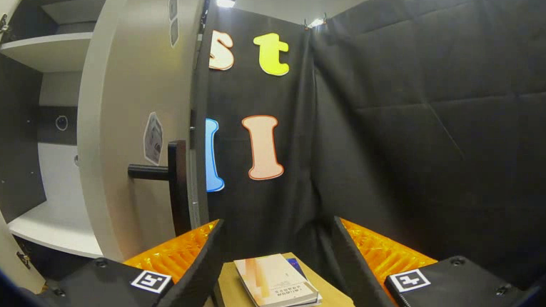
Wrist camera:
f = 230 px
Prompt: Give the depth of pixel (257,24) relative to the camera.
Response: 98.5 cm.

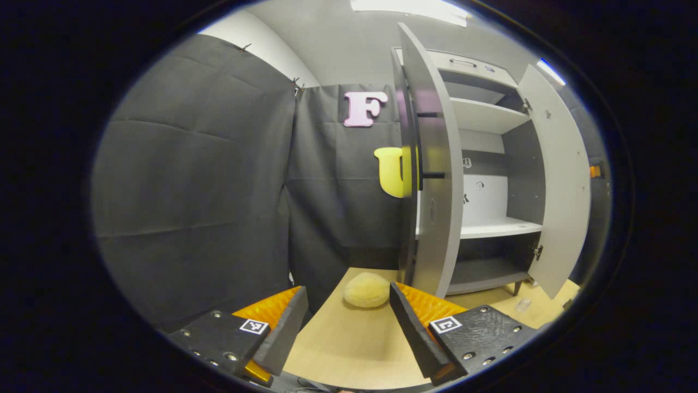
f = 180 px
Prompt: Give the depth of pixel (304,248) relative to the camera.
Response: 94.4 cm.

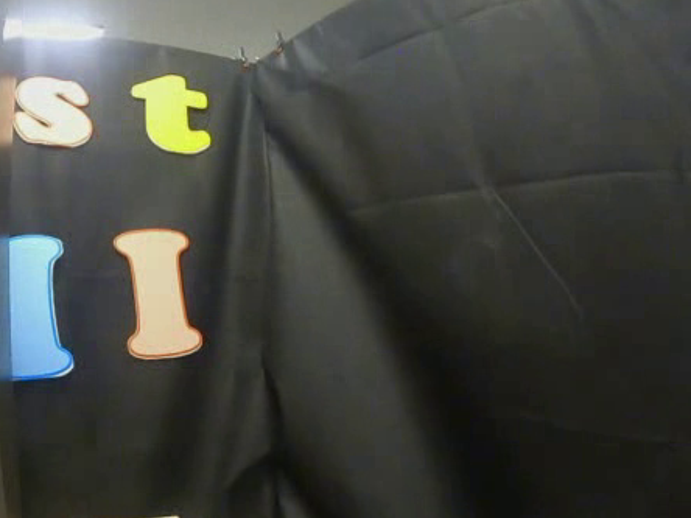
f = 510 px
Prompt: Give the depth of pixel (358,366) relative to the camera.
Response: 96.4 cm.

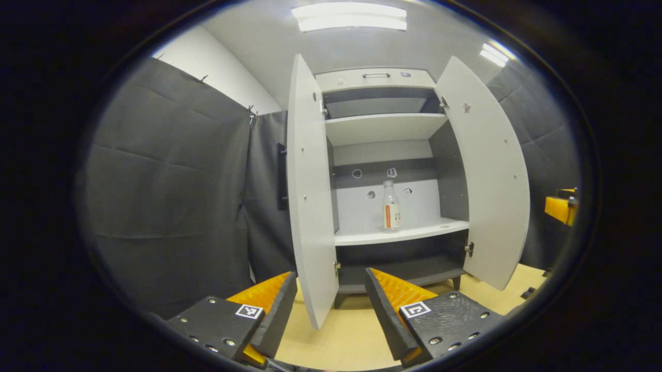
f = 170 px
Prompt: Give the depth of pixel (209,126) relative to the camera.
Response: 77.5 cm.

